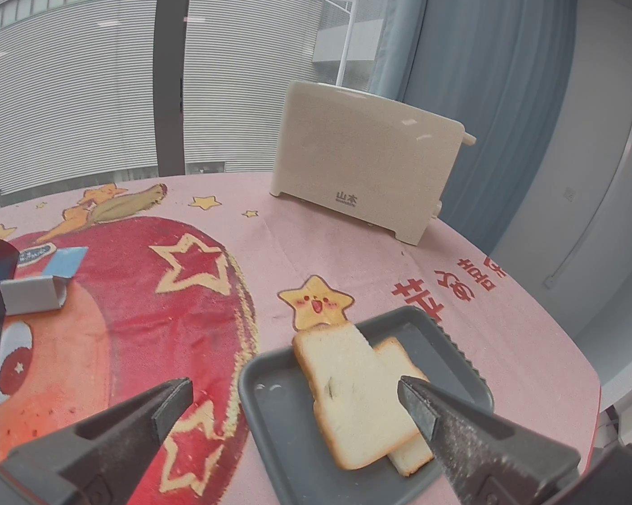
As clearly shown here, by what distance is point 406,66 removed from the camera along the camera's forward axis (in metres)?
0.585

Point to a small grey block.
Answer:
(33, 293)

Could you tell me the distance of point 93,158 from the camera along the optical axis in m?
0.500

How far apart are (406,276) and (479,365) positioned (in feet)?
0.363

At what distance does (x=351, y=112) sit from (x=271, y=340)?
26.7 centimetres

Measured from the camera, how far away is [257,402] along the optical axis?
4.40 inches

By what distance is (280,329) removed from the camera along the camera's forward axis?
0.506 feet

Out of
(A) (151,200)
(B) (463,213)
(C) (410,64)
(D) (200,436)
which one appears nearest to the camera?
(D) (200,436)

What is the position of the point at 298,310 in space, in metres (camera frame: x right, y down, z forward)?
(-0.013, 0.043, 0.171)

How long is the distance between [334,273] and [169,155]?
2.243 ft

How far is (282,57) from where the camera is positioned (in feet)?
1.964

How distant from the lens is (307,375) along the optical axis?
12.3 cm

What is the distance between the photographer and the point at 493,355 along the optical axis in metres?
0.173

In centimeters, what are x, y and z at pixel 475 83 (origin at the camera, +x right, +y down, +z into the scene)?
(58.2, -60.3, 66.7)

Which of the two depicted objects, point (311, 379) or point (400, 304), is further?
point (400, 304)

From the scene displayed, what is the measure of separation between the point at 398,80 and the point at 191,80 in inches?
23.37

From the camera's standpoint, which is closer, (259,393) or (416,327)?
(259,393)

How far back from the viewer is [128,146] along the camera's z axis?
542 millimetres
